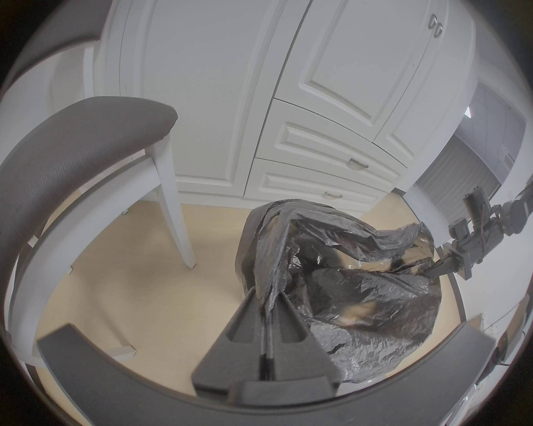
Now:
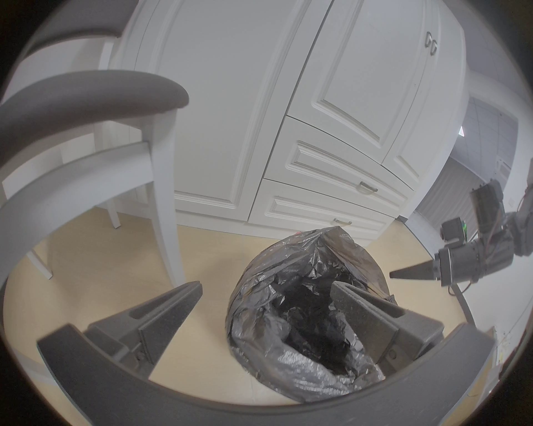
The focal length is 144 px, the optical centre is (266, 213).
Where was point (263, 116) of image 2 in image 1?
[250, 100]
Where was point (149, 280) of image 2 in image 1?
[161, 256]
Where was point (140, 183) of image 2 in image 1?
[150, 189]
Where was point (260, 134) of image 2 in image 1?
[249, 118]
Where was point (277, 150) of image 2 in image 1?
[267, 132]
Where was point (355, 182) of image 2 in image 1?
[345, 158]
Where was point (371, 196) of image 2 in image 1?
[362, 171]
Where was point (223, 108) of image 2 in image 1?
[211, 96]
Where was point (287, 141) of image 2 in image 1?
[276, 122]
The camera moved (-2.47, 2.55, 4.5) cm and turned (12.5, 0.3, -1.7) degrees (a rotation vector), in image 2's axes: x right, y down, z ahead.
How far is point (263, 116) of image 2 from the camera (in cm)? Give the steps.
In image 1: (250, 100)
Lens distortion: too large to triangulate
Depth by eye ≈ 30.6 cm
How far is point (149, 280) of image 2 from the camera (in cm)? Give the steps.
In image 1: (161, 256)
Lens distortion: too large to triangulate
Depth by eye ≈ 31.2 cm
